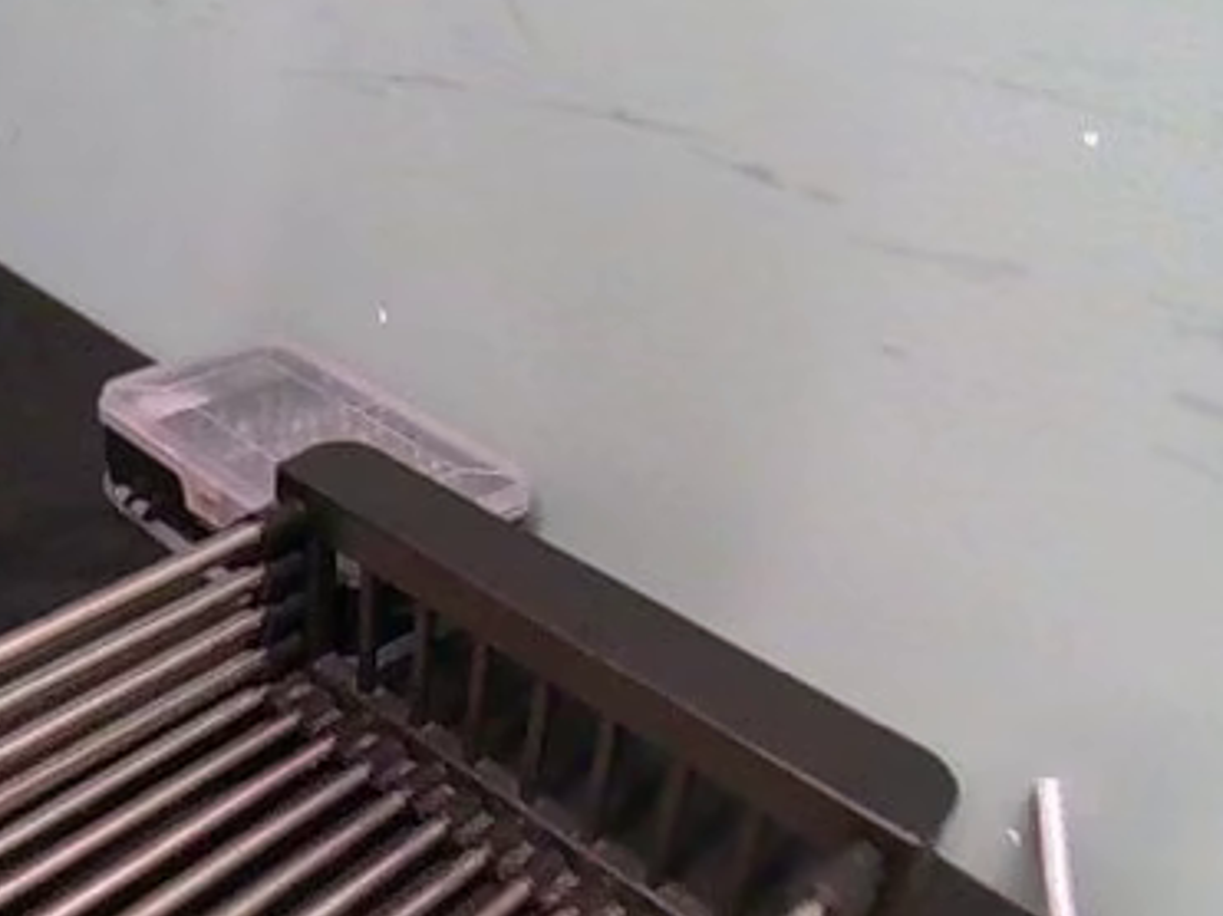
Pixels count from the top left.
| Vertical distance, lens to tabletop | 11.2 inches. |
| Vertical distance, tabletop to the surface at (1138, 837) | 1.5 inches. |
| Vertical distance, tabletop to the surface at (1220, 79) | 8.8 inches. |
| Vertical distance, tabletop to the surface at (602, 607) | 3.5 inches. |
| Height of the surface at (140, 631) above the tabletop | 2.4 inches. |
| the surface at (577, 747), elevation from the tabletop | 1.0 inches. |
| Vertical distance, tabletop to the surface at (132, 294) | 1.0 inches. |
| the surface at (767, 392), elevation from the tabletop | 4.5 inches. |
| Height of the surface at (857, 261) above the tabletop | 6.3 inches. |
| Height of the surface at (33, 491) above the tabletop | 0.0 inches. |
